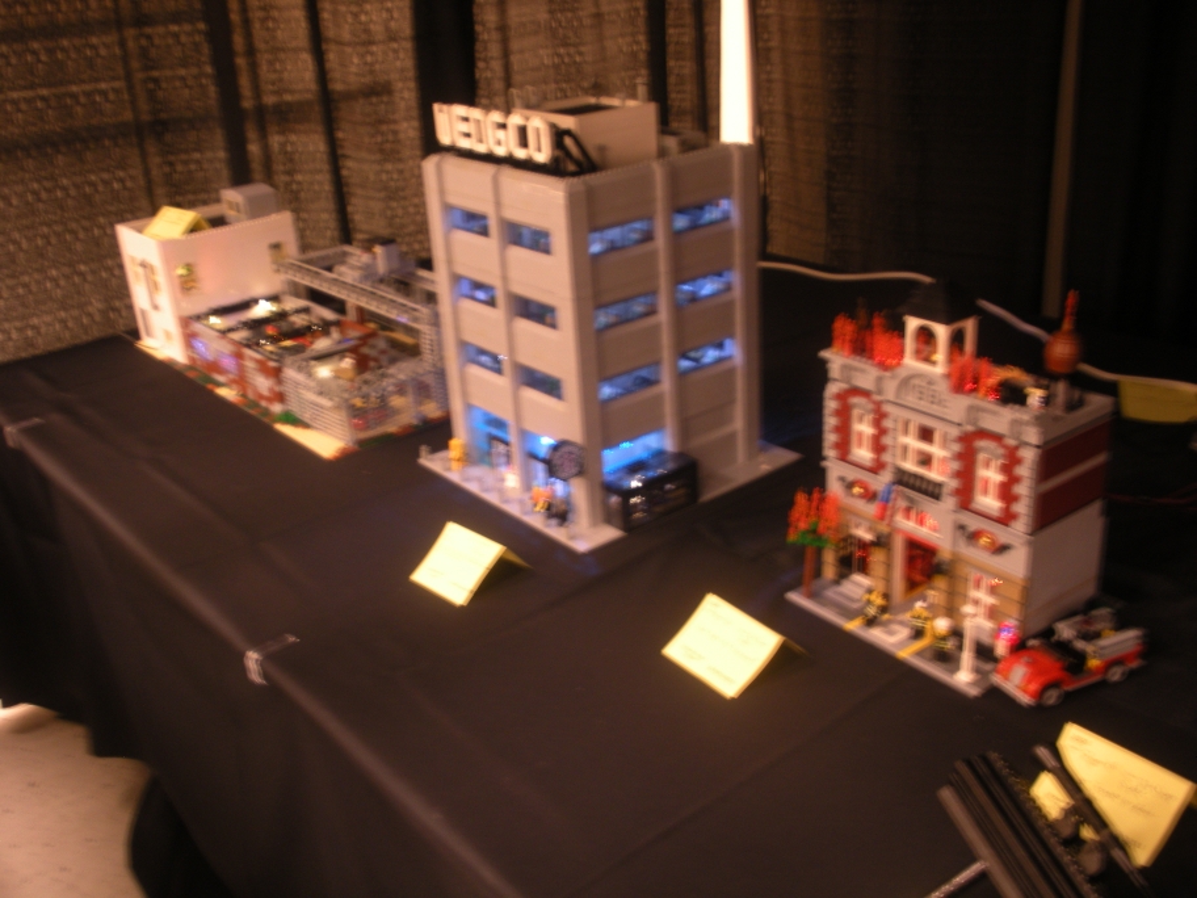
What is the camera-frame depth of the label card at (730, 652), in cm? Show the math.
Opposite edges: (687, 620), (761, 671)
Real span across the line of sight ≈ 9.2 cm
Span in the image = √((761 - 687)² + (671 - 620)²) = 90 px
Focal length ≈ 1240 px
Distance = focal length × real span / span in the image = 1240 × 9.2 / 90 = 126.8 cm
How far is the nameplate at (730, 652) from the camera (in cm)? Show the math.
Opposite edges: (687, 620), (761, 671)
Real span across the line of sight ≈ 9.2 cm
Span in the image = √((761 - 687)² + (671 - 620)²) = 90 px
Distance = focal length × real span / span in the image = 1240 × 9.2 / 90 = 126.8 cm
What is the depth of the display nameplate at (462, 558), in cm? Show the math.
Opposite edges: (446, 522), (528, 566)
Real span across the line of sight ≈ 10.9 cm
Span in the image = √((528 - 446)² + (566 - 522)²) = 93 px
Distance = focal length × real span / span in the image = 1240 × 10.9 / 93 = 145.3 cm
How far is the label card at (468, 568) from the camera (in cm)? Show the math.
Opposite edges: (446, 522), (528, 566)
Real span across the line of sight ≈ 10.9 cm
Span in the image = √((528 - 446)² + (566 - 522)²) = 93 px
Distance = focal length × real span / span in the image = 1240 × 10.9 / 93 = 145.3 cm
